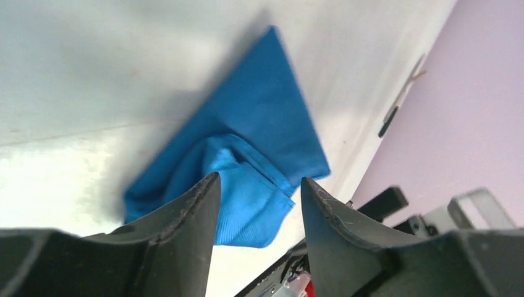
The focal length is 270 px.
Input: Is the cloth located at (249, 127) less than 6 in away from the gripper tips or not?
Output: yes
